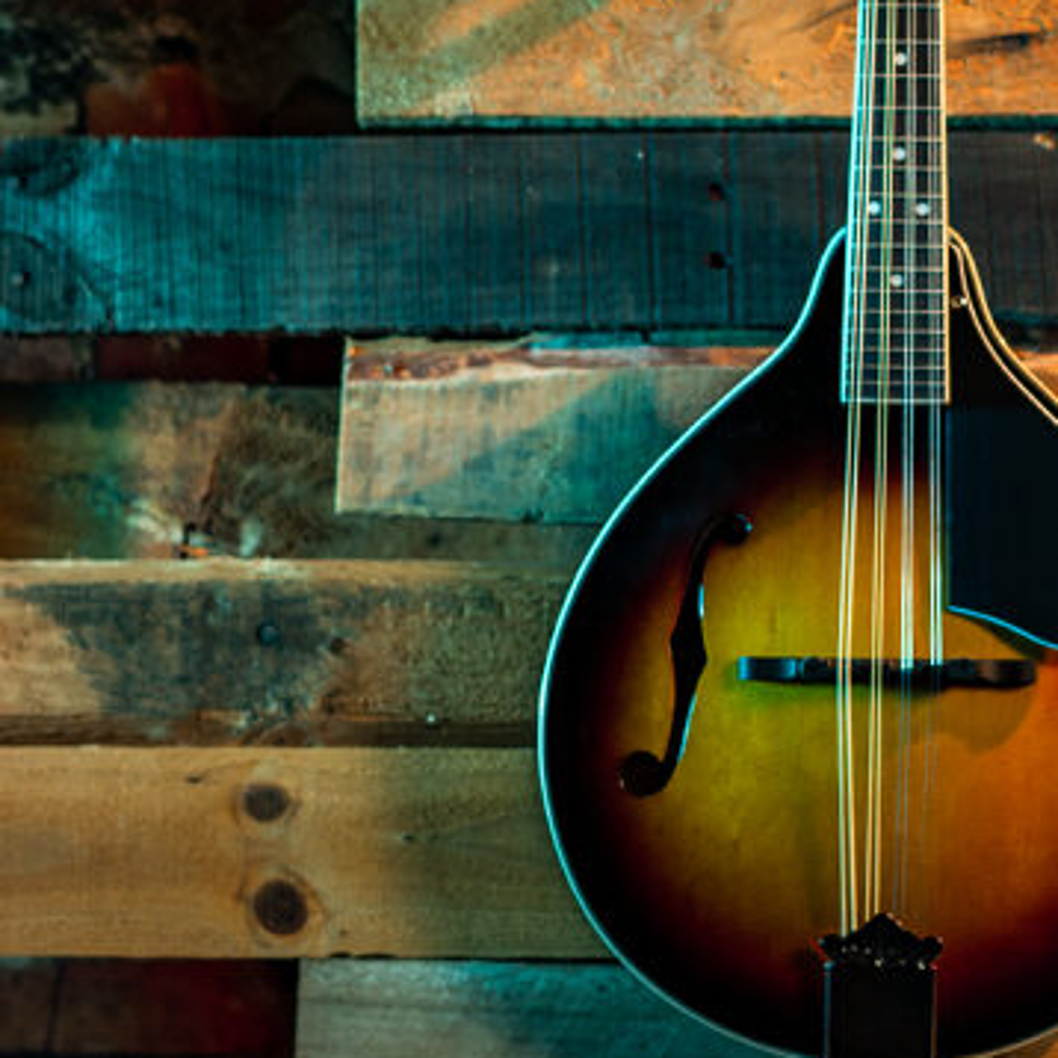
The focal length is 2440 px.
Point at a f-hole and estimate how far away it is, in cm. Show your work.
Location: (684, 657)
Edge pixels: (645, 793), (725, 512)
Apparent size = √((725 − 645)² + (793 − 512)²) = 292 px
Physical size ≈ 11.5 cm
Distance = focal length × physical size ÷ apparent size = 2440 × 11.5 ÷ 292 = 96.1 cm
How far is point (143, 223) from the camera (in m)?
1.066
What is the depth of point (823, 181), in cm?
106.4
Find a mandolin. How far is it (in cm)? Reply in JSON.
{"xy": [885, 512], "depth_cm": 96.4}
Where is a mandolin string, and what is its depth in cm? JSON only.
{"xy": [920, 231], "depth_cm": 96.4}
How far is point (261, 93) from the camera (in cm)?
111.9
